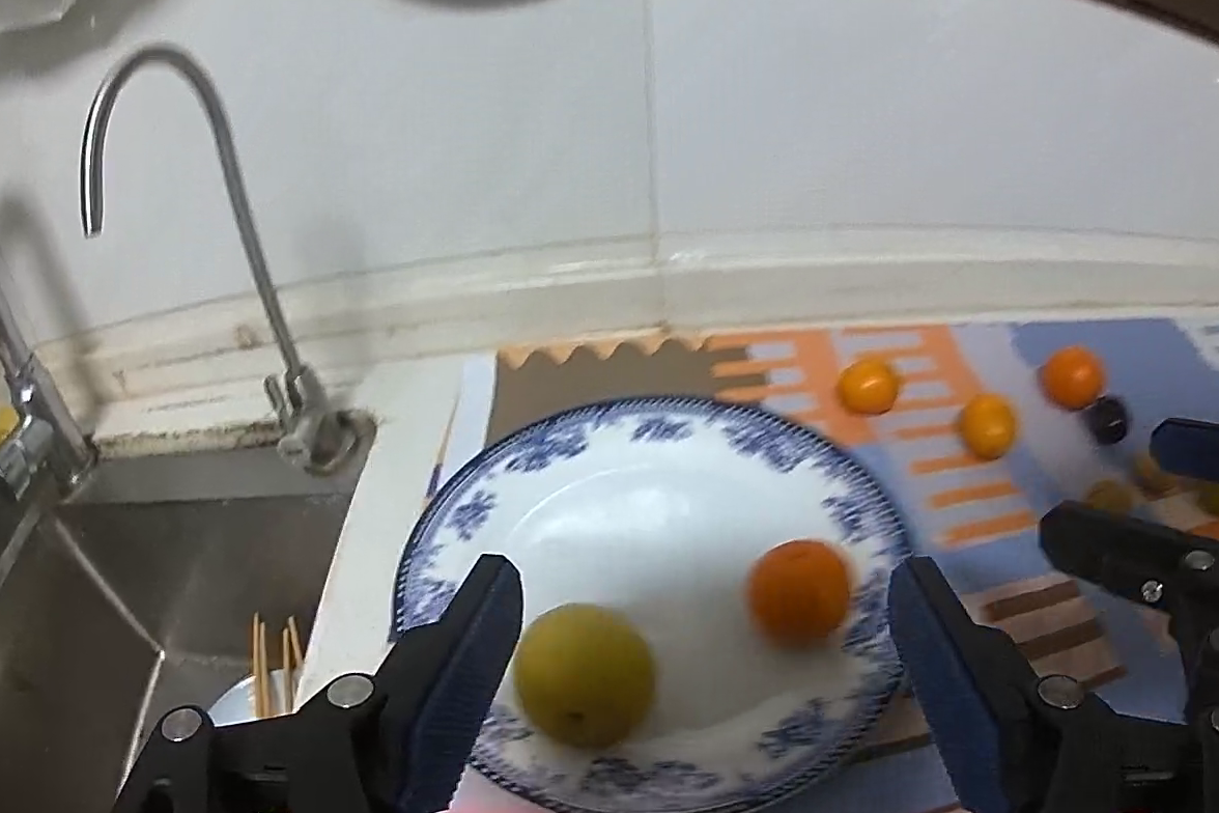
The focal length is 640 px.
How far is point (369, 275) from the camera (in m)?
0.376
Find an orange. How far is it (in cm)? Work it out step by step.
Pixel: (801, 593)
Edge pixels: (746, 593), (852, 593)
Size in pixels = 852 - 746 = 106 px
Real size: about 3.9 cm
Distance from the camera = focal length * real size / size in pixels = 640 * 3.9 / 106 = 23.5 cm
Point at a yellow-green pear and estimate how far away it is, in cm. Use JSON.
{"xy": [586, 674], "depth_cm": 18.3}
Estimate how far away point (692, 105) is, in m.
0.347
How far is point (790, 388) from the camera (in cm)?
36.6
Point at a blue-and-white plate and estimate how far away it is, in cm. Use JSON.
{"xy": [607, 464], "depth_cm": 30.9}
